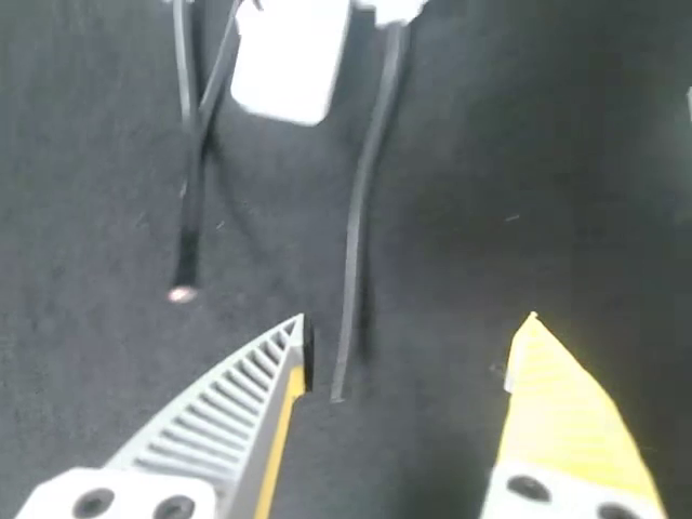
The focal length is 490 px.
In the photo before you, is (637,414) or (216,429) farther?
(637,414)

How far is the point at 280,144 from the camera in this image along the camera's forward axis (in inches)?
7.03

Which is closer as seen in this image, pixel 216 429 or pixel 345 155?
pixel 216 429

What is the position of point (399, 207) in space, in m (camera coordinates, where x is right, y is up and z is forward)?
(0.024, 0.017, 0.179)

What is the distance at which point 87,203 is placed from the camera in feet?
0.605

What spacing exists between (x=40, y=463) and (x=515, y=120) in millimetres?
223

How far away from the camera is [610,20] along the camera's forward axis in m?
0.169

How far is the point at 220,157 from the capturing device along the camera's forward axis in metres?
0.180

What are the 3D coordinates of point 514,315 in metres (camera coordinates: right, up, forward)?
(0.066, -0.023, 0.180)

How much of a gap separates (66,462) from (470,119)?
0.663 ft

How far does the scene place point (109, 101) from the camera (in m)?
0.180

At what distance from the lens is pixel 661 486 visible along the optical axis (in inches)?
7.20

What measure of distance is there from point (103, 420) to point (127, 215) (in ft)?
0.263

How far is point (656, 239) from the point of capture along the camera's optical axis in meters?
0.175

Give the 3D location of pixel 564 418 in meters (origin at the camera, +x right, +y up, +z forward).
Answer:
(0.042, -0.030, 0.090)

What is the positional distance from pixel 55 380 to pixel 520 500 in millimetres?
182

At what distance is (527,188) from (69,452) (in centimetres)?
20.1

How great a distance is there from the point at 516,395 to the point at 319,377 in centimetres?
9.8

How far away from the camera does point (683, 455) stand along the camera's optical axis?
18.2 cm

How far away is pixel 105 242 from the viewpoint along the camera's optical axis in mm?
185
